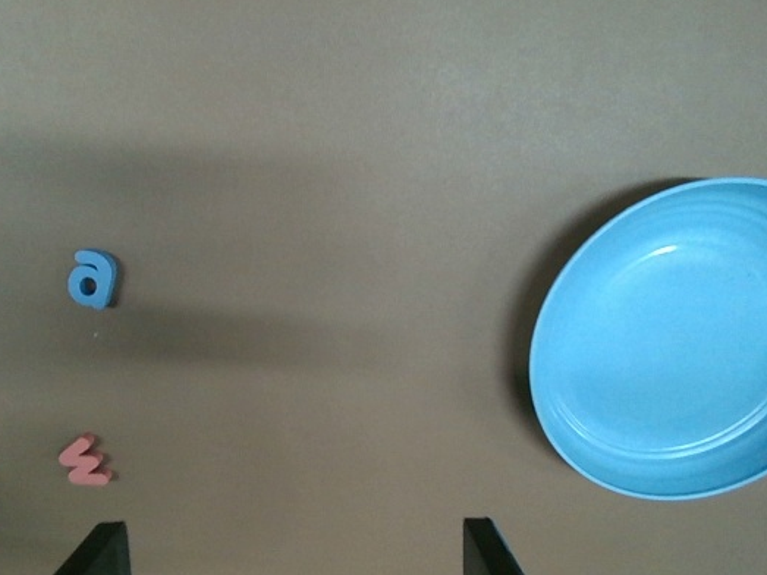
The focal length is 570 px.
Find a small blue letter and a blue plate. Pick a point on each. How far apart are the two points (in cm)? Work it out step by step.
Small blue letter: pixel (91, 280), depth ≈ 33.5 cm
Blue plate: pixel (665, 348), depth ≈ 34.7 cm
Gap across the image ≈ 35.0 cm
Depth gap = 34.7 - 33.5 = 1.2 cm
Distance = √(gap across the image² + depth gap²) = √(35.0² + 1.2²) = 35.0 cm
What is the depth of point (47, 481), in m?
0.376
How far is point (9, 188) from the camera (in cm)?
31.9
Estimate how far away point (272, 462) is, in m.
0.373
